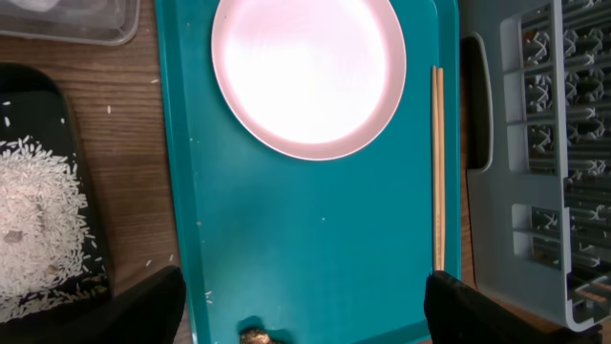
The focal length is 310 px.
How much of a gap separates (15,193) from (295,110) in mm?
225

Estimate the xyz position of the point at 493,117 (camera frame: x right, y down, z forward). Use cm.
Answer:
(20.5, -6.1, 33.7)

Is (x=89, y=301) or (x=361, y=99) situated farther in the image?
(x=361, y=99)

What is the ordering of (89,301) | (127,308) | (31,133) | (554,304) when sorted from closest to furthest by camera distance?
1. (127,308)
2. (31,133)
3. (89,301)
4. (554,304)

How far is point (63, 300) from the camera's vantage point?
0.243 m

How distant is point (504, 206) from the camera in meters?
0.343

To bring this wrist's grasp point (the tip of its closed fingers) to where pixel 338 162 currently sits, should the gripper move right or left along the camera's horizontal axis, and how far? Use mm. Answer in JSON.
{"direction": "right", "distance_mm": 34}

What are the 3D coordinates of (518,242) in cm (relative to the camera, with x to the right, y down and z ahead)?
(23.2, 7.6, 33.6)

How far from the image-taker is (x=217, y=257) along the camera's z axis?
28.2cm

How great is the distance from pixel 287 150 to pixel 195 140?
8.1 cm

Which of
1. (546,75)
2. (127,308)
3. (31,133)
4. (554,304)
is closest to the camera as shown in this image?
(127,308)

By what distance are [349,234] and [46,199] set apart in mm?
264

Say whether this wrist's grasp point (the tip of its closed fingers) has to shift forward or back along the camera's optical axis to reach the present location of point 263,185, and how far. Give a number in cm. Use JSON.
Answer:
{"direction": "forward", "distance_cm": 19.6}

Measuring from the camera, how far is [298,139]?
29.3 cm

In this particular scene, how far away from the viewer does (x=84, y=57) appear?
0.236 meters

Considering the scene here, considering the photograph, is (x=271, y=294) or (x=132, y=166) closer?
(x=132, y=166)

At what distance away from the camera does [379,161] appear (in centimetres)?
33.3

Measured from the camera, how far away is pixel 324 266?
1.051 ft

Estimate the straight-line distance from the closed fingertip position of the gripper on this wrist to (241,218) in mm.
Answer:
201

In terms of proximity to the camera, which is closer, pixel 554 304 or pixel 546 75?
pixel 546 75

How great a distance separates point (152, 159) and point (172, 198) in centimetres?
3.7

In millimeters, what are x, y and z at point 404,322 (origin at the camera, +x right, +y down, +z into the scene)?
(115, 175, 362)

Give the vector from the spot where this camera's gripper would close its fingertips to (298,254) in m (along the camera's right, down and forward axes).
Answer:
(-0.007, 0.048, 0.214)

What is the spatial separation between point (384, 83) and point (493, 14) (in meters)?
0.133

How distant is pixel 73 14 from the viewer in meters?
0.226

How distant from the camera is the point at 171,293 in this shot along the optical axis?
0.086 metres

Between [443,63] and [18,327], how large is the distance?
454 mm
